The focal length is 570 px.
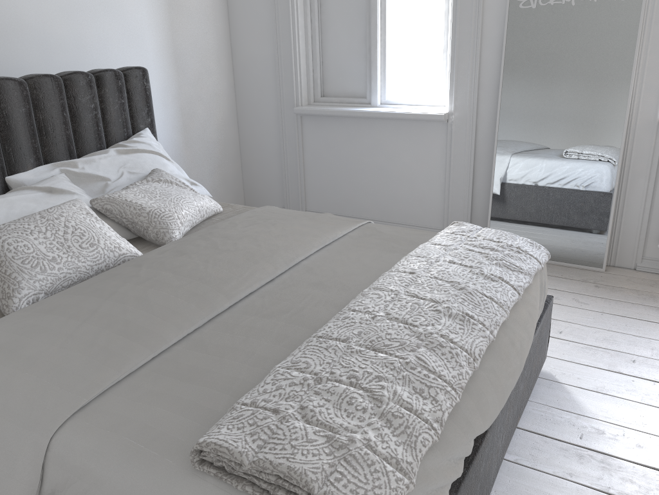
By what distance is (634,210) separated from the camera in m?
3.10

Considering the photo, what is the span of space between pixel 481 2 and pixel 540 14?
332 millimetres

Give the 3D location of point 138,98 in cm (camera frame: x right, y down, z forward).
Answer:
(-96, -73, 286)

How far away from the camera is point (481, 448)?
56.2 inches

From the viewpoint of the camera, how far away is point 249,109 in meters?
4.23

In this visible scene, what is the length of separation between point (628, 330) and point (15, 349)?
2.41 m

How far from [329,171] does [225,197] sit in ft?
2.80

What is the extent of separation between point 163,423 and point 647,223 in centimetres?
287

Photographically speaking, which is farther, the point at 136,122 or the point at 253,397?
the point at 136,122

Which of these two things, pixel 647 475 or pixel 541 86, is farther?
pixel 541 86

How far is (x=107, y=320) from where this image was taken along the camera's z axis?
1522mm

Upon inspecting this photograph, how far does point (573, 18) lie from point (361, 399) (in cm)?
261

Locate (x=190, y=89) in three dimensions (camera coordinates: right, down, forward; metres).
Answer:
(-0.94, -1.05, 3.85)

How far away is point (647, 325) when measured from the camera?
8.49 ft

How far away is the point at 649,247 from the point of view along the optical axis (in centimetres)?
314

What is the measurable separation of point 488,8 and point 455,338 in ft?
7.95

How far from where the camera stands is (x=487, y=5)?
10.4ft

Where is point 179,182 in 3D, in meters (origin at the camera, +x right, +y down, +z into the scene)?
(-0.67, -0.28, 2.56)

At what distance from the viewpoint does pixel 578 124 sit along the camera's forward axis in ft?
10.0

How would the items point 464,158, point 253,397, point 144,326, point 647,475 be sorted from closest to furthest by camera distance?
point 253,397, point 144,326, point 647,475, point 464,158

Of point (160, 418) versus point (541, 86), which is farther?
point (541, 86)

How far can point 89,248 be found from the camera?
192cm

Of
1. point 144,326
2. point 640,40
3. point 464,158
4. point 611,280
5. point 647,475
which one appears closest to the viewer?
point 144,326
